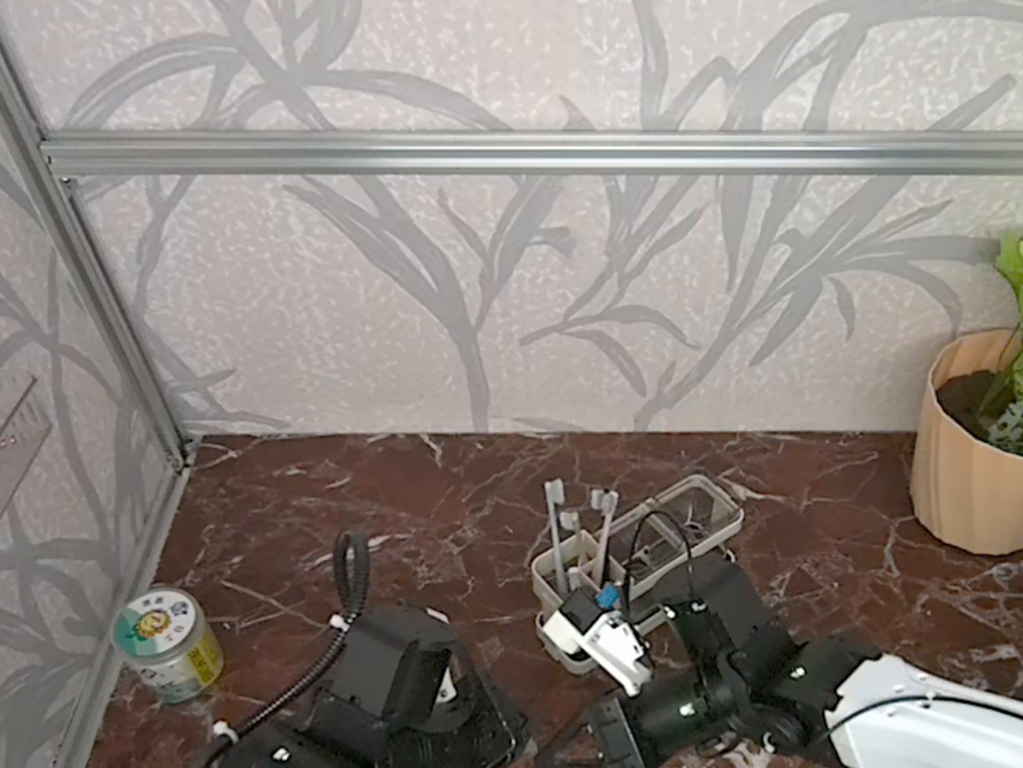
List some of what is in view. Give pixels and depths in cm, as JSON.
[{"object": "peach ribbed flower pot", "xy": [979, 493], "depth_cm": 102.9}]
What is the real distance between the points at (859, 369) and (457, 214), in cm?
51.4
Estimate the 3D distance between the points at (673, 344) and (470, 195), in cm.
29.7
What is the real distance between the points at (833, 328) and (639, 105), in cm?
35.5
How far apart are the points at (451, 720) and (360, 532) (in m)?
0.502
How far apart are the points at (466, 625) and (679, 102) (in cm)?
56.9
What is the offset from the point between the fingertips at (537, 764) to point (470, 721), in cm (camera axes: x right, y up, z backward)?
-4.2, 5.1, 8.5
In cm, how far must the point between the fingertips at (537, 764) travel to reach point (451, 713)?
12.2
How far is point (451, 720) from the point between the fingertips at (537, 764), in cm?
12.6
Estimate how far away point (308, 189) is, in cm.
101.4
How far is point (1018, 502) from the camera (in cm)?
104.1
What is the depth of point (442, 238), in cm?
105.7
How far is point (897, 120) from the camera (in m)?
0.965
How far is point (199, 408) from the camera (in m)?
1.230
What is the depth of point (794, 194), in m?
1.021
